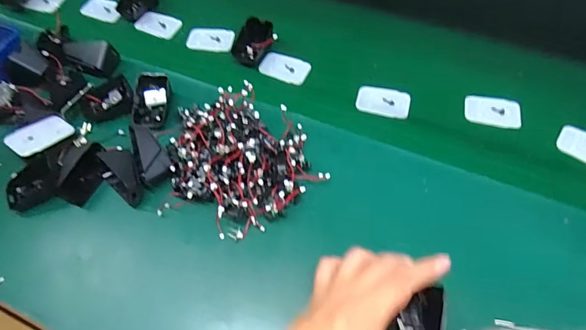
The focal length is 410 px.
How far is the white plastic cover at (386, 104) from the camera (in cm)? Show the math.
Opposite edges: (356, 97), (410, 106)
True size ≈ 7.4 cm
Size in pixels = sqrt((410 - 356)^2 + (106 - 97)^2) = 55 px
Depth = focal length * true size / size in pixels = 410 * 7.4 / 55 = 55.2 cm
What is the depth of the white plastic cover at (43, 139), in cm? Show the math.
Opposite edges: (9, 148), (70, 123)
True size ≈ 8.2 cm
Size in pixels = sqrt((70 - 9)^2 + (148 - 123)^2) = 66 px
Depth = focal length * true size / size in pixels = 410 * 8.2 / 66 = 50.9 cm
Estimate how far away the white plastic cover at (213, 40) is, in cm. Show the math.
Opposite edges: (187, 37), (233, 42)
True size ≈ 7.1 cm
Size in pixels = sqrt((233 - 187)^2 + (42 - 37)^2) = 46 px
Depth = focal length * true size / size in pixels = 410 * 7.1 / 46 = 63.3 cm
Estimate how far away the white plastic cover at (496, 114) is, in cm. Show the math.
Opposite edges: (464, 108), (521, 115)
True size ≈ 7.6 cm
Size in pixels = sqrt((521 - 464)^2 + (115 - 108)^2) = 57 px
Depth = focal length * true size / size in pixels = 410 * 7.6 / 57 = 54.7 cm
